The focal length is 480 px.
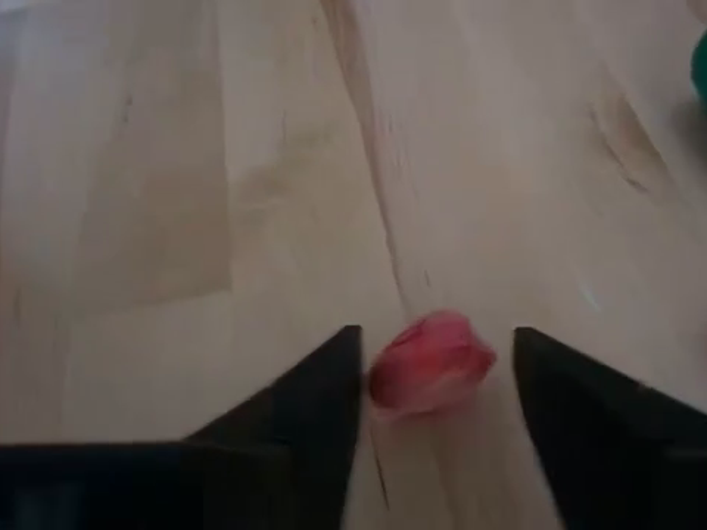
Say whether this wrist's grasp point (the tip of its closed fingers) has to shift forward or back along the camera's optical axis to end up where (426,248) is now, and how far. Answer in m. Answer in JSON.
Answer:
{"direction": "forward", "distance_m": 0.033}

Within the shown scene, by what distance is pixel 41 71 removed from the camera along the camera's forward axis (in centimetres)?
19.6

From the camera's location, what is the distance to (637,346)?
0.120 meters

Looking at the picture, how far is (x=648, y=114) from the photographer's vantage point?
0.157 metres

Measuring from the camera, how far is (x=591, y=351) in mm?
121

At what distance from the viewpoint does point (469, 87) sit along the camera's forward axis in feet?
0.561

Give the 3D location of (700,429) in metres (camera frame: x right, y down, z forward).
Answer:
(0.045, 0.021, 0.057)

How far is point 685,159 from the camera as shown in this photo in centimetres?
14.7

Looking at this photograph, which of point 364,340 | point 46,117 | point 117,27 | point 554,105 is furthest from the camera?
point 117,27

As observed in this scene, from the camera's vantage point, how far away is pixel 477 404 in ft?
0.388

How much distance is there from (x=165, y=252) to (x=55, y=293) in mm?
33

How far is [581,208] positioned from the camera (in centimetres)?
14.2

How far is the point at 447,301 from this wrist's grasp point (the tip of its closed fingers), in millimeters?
27

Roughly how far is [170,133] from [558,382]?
153 mm

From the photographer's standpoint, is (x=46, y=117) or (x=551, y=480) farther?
(x=46, y=117)

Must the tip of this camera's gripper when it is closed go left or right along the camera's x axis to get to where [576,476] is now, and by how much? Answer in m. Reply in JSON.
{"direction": "right", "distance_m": 0.017}

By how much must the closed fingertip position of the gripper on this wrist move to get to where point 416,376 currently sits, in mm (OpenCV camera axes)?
(-7, 3, -9)

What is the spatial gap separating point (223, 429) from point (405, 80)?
14.8 cm

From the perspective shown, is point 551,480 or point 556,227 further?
point 556,227

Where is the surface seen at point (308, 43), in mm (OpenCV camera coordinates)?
(-17, -87, 190)

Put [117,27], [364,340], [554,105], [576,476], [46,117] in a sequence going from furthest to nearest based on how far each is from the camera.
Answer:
1. [117,27]
2. [46,117]
3. [554,105]
4. [364,340]
5. [576,476]

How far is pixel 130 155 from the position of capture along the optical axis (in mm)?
171

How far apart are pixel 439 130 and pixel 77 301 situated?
0.410ft

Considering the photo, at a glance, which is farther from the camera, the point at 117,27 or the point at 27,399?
the point at 117,27

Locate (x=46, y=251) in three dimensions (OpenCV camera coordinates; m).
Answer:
(-0.094, -0.004, 0.155)

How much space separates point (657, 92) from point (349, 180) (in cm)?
11.6

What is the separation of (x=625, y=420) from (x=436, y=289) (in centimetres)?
7.6
